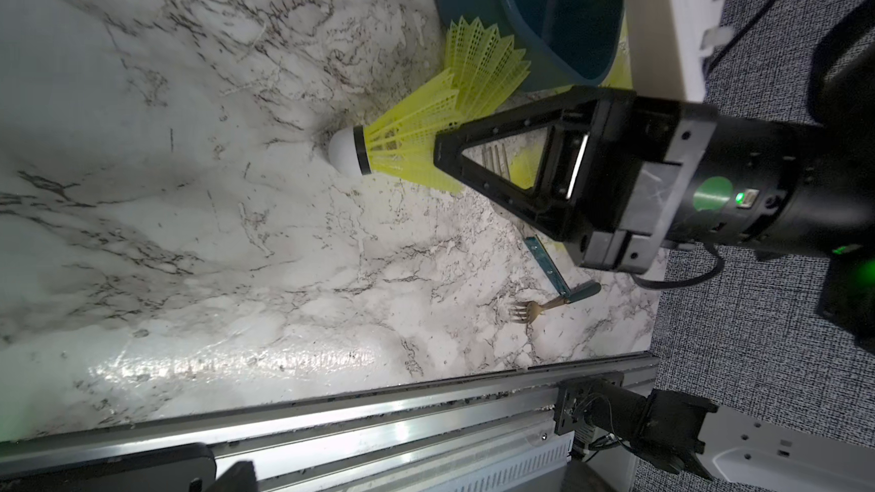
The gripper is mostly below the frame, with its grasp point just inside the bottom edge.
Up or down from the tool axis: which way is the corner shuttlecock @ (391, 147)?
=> Up
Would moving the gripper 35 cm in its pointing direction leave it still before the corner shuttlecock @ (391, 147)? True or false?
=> False
